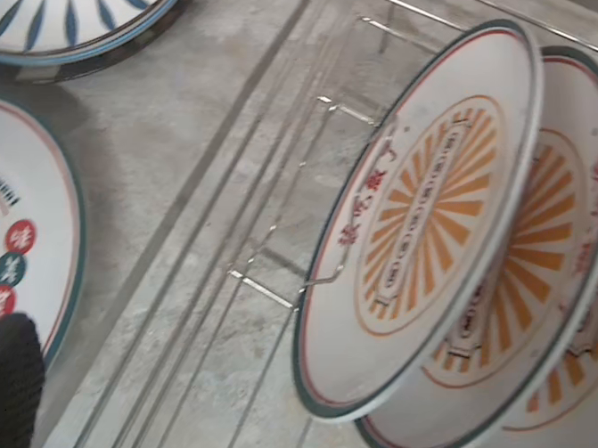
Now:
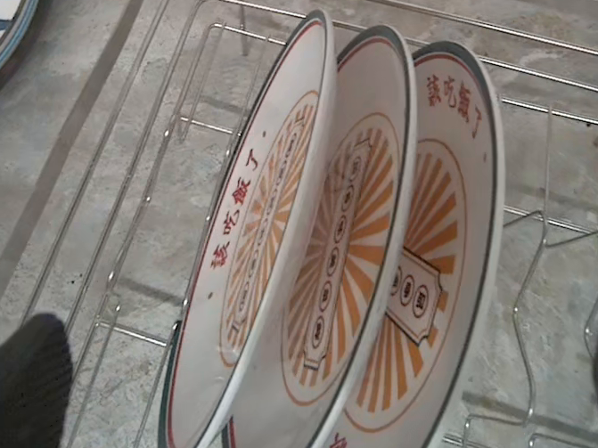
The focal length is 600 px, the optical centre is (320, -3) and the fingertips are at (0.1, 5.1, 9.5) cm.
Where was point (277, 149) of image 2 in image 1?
[427, 144]
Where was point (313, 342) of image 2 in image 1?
[461, 332]
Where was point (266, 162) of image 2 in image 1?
[410, 155]
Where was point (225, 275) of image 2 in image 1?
[356, 253]
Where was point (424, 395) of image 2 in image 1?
[583, 409]
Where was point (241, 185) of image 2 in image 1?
[374, 173]
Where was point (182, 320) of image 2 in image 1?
[308, 286]
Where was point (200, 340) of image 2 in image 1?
[333, 308]
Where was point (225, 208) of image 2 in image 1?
[355, 192]
